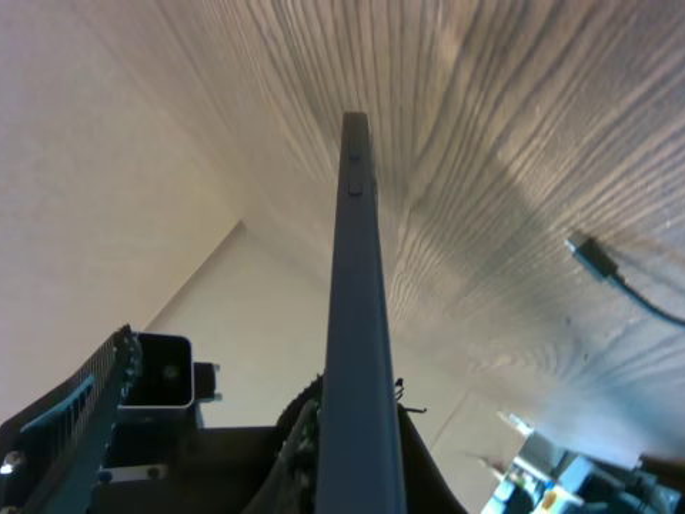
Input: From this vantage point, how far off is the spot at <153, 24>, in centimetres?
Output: Maybe 36.5 cm.
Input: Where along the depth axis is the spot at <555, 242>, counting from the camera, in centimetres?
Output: Roughly 24.8 cm from the viewpoint.
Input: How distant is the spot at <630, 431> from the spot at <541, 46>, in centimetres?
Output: Roughly 47.8 cm.
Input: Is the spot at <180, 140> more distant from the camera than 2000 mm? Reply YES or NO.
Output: NO
